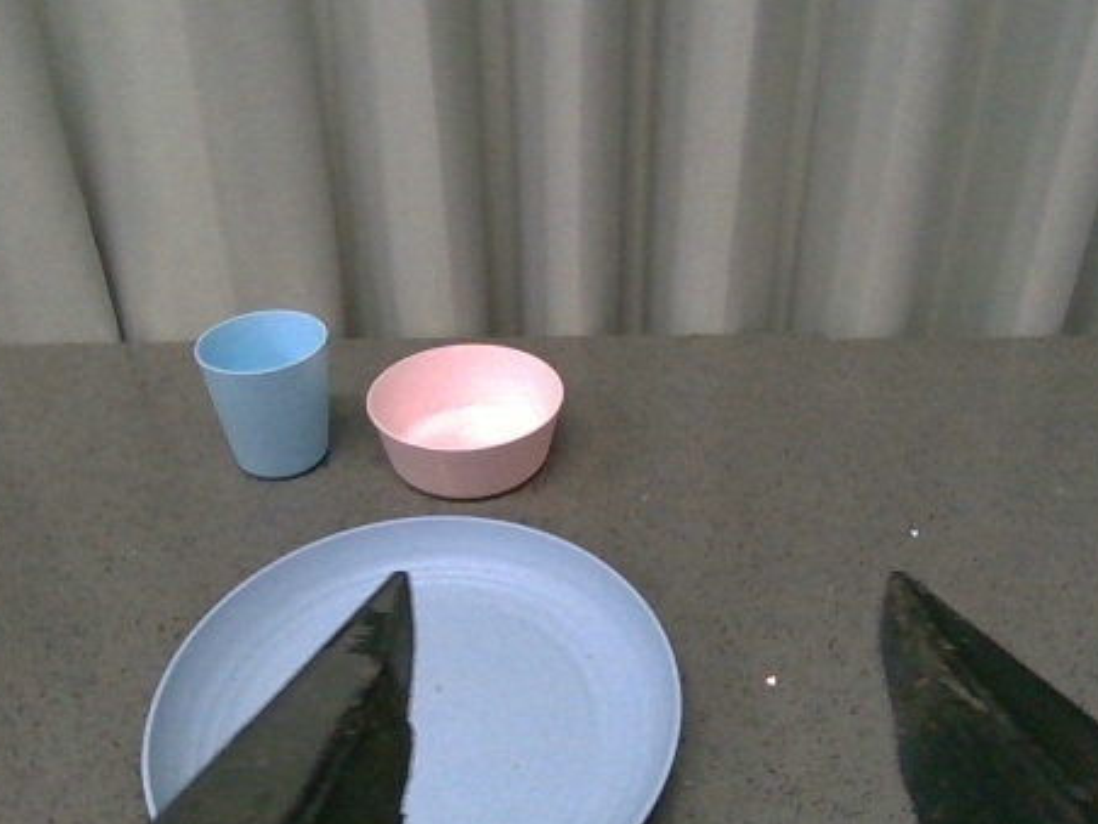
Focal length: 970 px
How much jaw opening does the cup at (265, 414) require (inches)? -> 2.6 in
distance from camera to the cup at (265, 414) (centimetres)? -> 56.0 cm
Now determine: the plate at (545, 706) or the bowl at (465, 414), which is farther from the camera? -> the bowl
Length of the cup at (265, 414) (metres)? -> 0.105 m
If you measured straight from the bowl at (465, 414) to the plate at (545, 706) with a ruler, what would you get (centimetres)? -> 25.4 cm
